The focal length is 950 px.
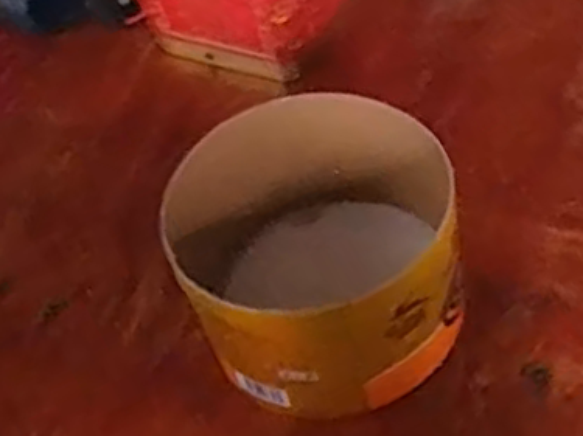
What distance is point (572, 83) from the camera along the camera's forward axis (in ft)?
1.995

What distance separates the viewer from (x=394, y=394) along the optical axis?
47.5 centimetres

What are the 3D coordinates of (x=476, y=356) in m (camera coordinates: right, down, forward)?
(0.097, 0.073, 0.491)

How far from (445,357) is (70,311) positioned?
21.8cm

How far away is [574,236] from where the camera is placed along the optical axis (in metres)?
0.527

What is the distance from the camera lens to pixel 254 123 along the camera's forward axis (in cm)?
49.4

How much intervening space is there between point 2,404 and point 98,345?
2.16 inches

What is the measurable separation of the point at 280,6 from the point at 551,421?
30.9cm

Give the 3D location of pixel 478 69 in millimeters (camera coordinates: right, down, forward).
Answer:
(128, -102, 637)

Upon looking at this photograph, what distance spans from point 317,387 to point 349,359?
27 millimetres

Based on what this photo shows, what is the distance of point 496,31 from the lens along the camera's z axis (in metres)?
0.658

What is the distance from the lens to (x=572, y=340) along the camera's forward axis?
487mm

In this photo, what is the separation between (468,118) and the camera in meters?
0.604

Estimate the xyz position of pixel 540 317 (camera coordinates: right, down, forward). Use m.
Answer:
(0.134, 0.054, 0.498)

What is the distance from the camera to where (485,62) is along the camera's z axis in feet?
2.097

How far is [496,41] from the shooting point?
65.1 centimetres

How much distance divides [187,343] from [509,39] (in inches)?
12.09

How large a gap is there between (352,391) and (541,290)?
122 millimetres
